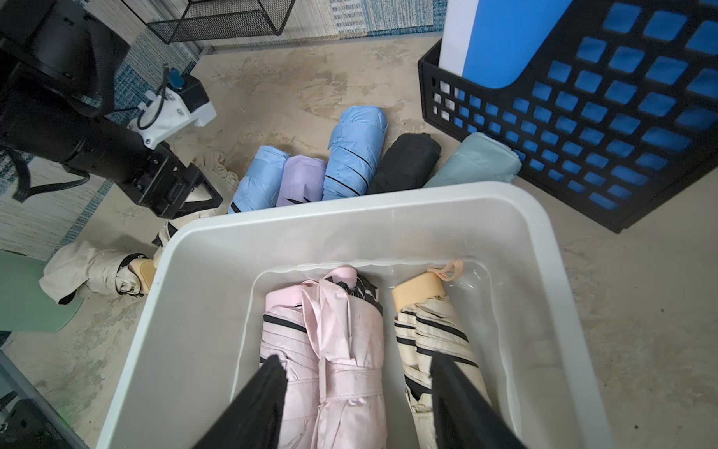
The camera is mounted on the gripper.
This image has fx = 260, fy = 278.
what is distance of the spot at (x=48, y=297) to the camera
Around 16.2 in.
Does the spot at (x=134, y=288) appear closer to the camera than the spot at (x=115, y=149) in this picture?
no
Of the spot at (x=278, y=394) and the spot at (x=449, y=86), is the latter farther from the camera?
yes
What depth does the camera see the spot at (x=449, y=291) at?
I'd say 11.1 in.
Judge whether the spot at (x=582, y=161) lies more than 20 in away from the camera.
no
